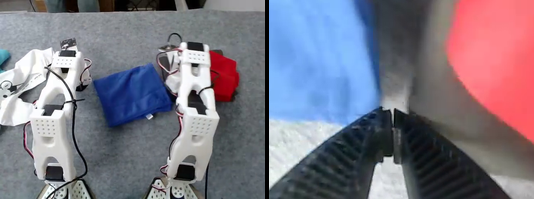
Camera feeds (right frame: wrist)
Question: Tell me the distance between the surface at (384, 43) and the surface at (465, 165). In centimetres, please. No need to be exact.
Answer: Somewhere around 6 cm.

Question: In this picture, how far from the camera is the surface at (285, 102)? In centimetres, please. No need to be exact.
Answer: I'd estimate 15 cm.

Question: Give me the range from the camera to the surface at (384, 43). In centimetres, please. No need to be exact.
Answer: The depth is 13 cm.

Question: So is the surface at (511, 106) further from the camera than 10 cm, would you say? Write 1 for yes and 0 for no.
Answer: 0

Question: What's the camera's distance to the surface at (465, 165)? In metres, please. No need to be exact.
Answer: Maybe 0.10 m.

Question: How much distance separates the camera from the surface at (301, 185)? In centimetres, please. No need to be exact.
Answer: It's about 9 cm away.

